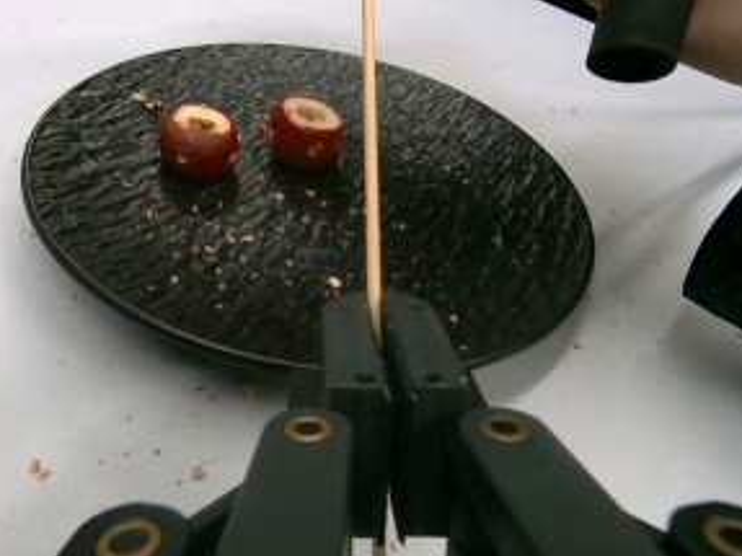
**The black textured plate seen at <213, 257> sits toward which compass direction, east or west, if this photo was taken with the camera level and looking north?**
west

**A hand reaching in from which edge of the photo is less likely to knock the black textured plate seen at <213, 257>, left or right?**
right

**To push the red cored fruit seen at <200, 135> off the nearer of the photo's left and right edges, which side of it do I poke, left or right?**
right

